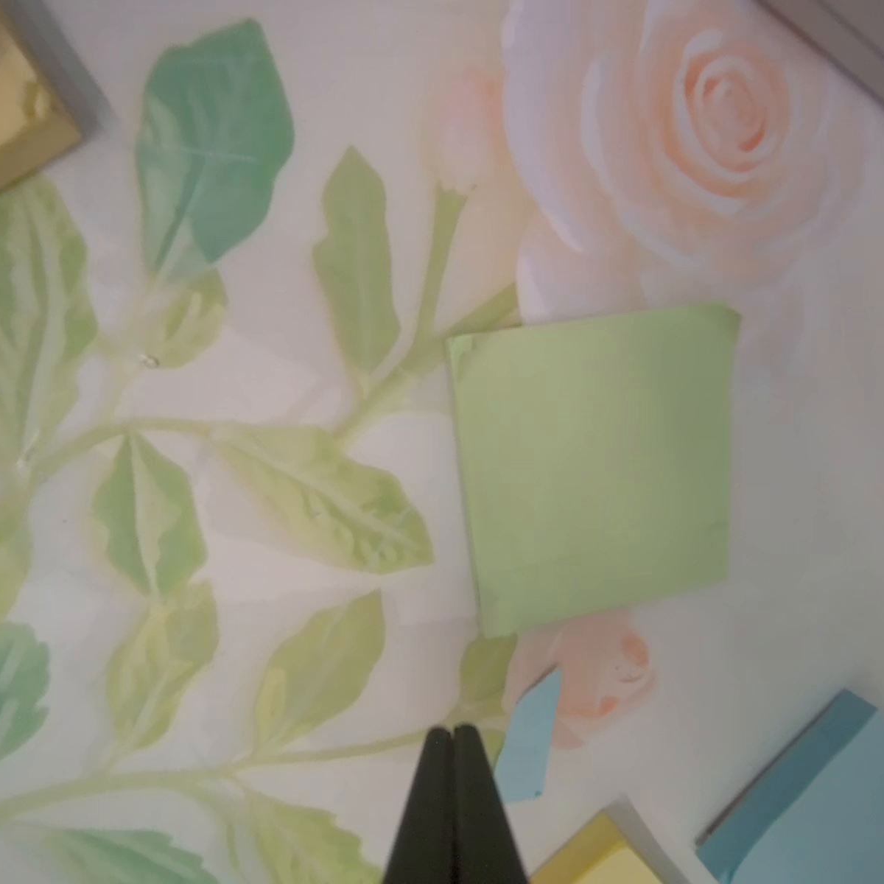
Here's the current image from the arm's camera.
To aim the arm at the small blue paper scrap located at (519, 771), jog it 0.8in to the right and 2.6in down.
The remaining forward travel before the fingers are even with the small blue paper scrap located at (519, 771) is 1.5in.
